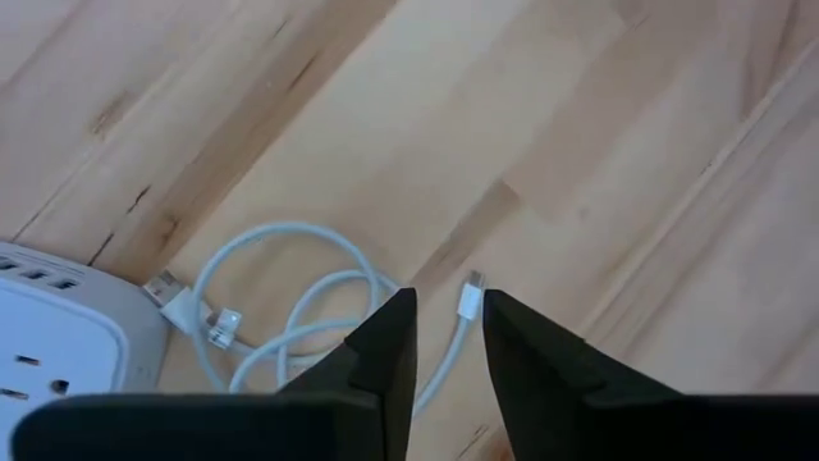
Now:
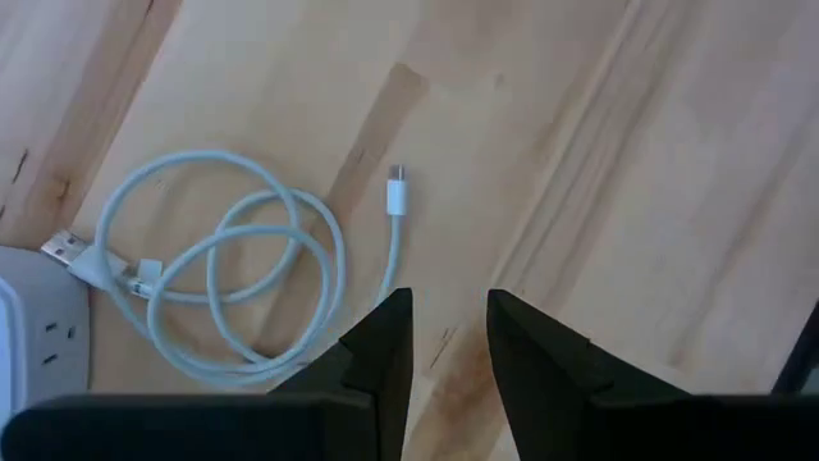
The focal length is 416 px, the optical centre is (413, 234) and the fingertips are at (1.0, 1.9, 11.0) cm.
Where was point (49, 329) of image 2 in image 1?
[140, 371]
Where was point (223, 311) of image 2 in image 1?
[287, 372]
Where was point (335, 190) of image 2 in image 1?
[416, 281]
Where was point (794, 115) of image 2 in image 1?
out of view
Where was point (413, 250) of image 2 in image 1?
[473, 344]
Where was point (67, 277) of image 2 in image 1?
[158, 318]
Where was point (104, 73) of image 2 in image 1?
[236, 133]
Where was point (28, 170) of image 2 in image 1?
[144, 206]
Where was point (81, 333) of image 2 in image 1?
[153, 374]
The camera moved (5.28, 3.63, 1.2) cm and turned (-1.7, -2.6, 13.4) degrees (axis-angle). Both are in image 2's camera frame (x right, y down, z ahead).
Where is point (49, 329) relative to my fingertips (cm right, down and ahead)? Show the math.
Same point in image 1: (140, 371)
Lens distortion: small
With the camera's turn undone = (140, 371) rotated by (1.7, 2.6, -13.4) degrees = (205, 409)
Parallax in x = 205 − 49 = 156 px
Pixels from centre = 205 − 413 = -208 px
Depth = (focal length × move right − pixels from centre × move ahead) ÷ parallax = (416 × 5.28 − (-208) × 1.2) ÷ 156 = (2196.48 − (-249.6)) ÷ 156 = 2446.08 ÷ 156 = 15.7 cm
Right of the camera ≈ -13.9 cm
Down from the camera ≈ 3.6 cm
From the fingertips = (right, down, depth) − fingertips = (-13.9, 3.6, 15.7) − (1.0, 1.9, 11.0) = (-14.9, 1.7, 4.7) cm
Between the fingers? no
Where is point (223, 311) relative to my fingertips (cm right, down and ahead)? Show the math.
Same point in image 1: (287, 372)
Lens distortion: small
With the camera's turn undone = (287, 372) rotated by (1.7, 2.6, -13.4) degrees = (341, 380)
Parallax in x = 341 − 223 = 118 px
Pixels from centre = 341 − 413 = -72 px
Depth = (focal length × move right − pixels from centre × move ahead) ÷ parallax = (416 × 5.28 − (-72) × 1.2) ÷ 118 = (2196.48 − (-86.4)) ÷ 118 = 2282.88 ÷ 118 = 19.3 cm
Right of the camera = (x − centre x) × depth ÷ focal length = (223 − 413) × 19.3 ÷ 416 = -8.8 cm
Down from the camera = (y − centre y) × depth ÷ focal length = (311 − 234) × 19.3 ÷ 416 = 3.6 cm
From the fingertips = (right, down, depth) − fingertips = (-8.8, 3.6, 19.3) − (1.0, 1.9, 11.0) = (-9.8, 1.7, 8.3) cm
Between the fingers? no
